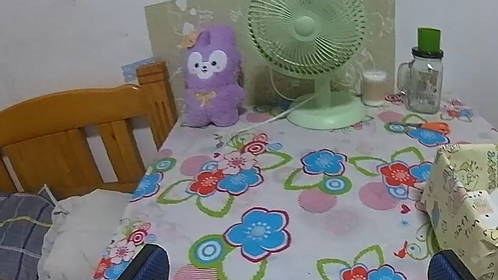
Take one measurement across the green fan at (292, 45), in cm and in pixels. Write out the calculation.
Actual size ≈ 18.9 cm
Edges: (254, 45), (362, 45)
Size in pixels = 362 − 254 = 108 px
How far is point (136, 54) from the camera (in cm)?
67.0
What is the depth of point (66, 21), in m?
0.59
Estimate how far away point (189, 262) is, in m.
0.34
